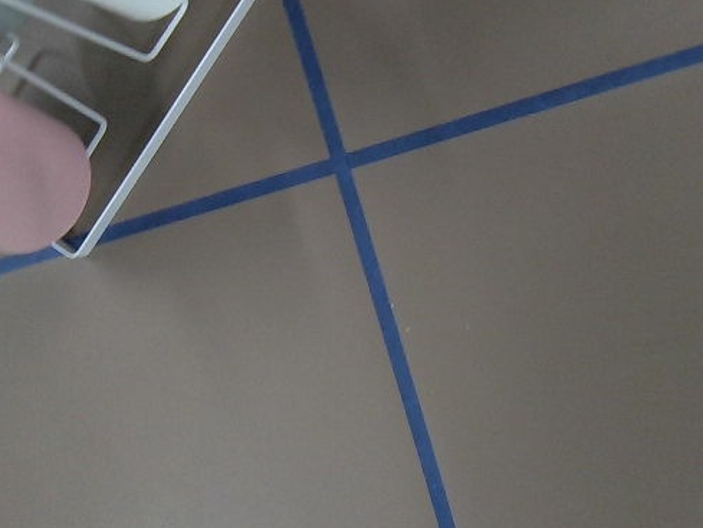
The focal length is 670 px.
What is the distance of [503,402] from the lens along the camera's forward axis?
0.40 meters

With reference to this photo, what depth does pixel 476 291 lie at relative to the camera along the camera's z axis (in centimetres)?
39.5

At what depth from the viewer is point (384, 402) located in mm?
404

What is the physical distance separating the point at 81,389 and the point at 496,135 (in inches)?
11.77

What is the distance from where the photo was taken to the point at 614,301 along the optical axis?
389 mm

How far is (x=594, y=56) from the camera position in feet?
1.25

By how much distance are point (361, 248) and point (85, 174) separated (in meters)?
0.16

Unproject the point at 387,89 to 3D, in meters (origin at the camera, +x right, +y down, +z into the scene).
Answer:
(0.021, -0.100, 0.393)

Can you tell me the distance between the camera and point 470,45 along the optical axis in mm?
388

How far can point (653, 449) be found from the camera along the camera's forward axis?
0.39m

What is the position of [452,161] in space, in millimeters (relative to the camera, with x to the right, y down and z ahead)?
(58, -59, 392)

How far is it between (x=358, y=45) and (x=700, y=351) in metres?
0.27

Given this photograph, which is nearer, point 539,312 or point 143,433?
point 539,312

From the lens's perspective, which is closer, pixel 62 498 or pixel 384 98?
pixel 384 98

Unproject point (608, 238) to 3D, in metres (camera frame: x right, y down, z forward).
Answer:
(0.148, -0.015, 0.387)

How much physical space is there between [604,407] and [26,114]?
34.8 cm

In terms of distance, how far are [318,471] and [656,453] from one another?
20.2 centimetres

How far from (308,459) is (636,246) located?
23.2cm

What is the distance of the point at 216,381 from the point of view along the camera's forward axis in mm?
412

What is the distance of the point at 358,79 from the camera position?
1.293 feet

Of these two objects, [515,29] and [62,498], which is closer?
[515,29]
